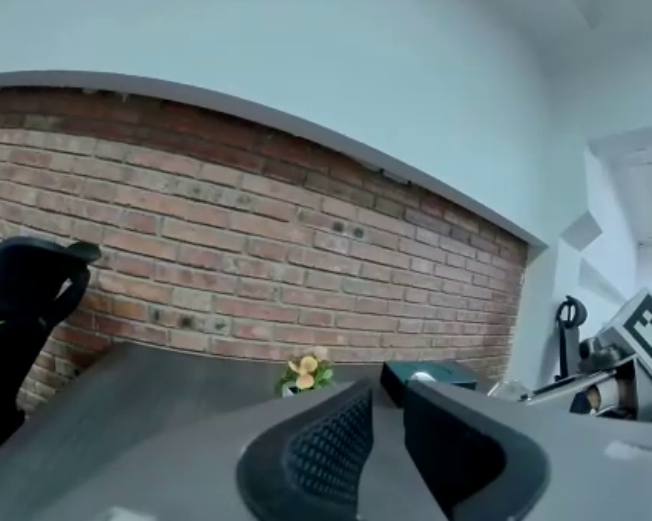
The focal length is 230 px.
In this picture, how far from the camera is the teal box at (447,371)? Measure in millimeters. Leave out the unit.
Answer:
573
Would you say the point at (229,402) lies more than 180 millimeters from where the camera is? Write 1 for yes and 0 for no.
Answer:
1
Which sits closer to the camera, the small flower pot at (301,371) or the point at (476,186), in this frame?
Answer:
small flower pot at (301,371)
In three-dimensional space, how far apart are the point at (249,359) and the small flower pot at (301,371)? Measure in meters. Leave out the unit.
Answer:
0.320
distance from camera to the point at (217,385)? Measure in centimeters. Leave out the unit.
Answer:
49.7
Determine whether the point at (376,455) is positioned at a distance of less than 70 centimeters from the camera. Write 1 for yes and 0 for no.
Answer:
1
